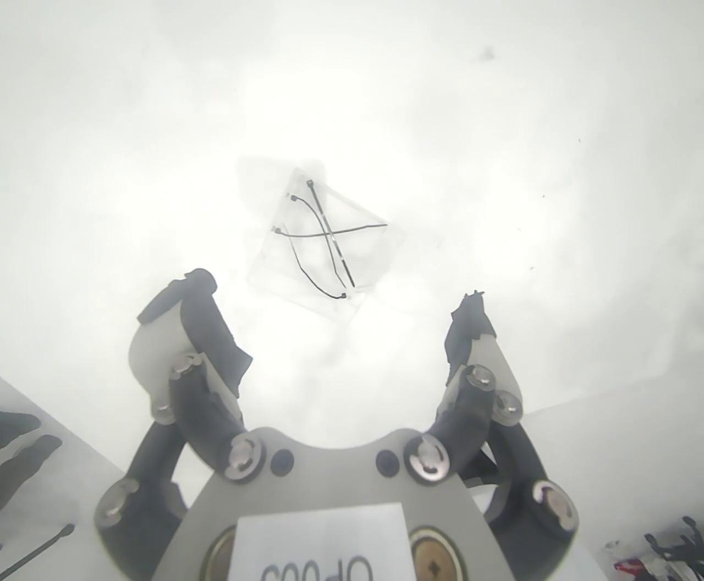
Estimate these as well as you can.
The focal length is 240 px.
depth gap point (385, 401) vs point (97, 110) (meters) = 0.139
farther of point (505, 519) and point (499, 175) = point (499, 175)
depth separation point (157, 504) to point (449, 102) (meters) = 0.121
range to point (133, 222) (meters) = 0.206
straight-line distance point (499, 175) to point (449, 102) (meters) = 0.074
